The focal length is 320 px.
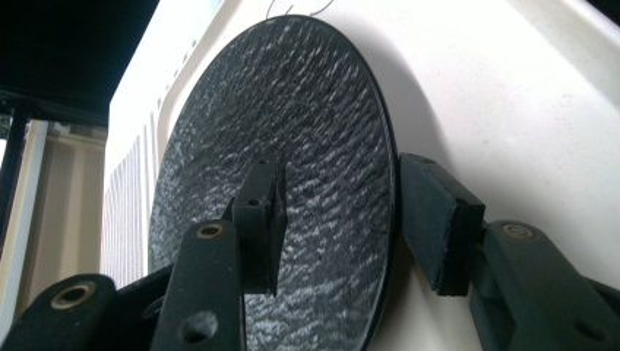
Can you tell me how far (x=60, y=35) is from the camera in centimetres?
104.8

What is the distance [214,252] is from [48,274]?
5.101 feet

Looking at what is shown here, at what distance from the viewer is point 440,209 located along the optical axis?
2.86 inches

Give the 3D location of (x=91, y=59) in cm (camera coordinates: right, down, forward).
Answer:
(-78.8, -42.0, 113.9)

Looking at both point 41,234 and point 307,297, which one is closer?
point 307,297

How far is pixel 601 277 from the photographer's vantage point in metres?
0.078

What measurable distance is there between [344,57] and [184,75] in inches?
8.28

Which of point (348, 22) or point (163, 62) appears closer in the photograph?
point (348, 22)

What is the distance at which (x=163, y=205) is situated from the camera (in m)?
0.247

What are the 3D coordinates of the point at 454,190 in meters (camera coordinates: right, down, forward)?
(0.033, 0.004, 0.072)

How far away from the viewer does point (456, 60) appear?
0.376ft

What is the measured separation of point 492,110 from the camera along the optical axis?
0.339 ft

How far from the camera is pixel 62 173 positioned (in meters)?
1.409

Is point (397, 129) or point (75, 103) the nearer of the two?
point (397, 129)

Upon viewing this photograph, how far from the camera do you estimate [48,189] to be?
1347mm

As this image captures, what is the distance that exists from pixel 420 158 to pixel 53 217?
5.408 feet

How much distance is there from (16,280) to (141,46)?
1220mm

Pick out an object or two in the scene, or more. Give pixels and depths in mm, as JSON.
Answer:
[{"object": "black textured plate", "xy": [293, 146], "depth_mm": 155}]
